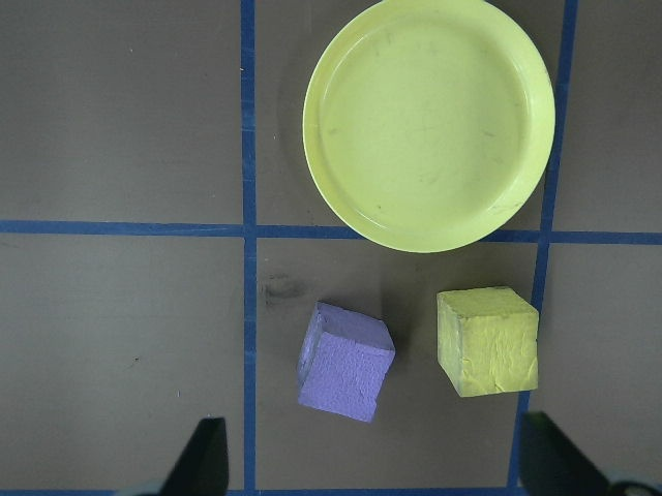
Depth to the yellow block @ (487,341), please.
approximately 34.1 centimetres
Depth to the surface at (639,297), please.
approximately 40.2 centimetres
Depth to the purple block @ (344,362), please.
approximately 33.6 centimetres
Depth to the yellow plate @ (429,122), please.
approximately 36.1 centimetres
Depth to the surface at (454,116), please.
approximately 36.1 centimetres
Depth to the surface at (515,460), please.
approximately 43.0 centimetres
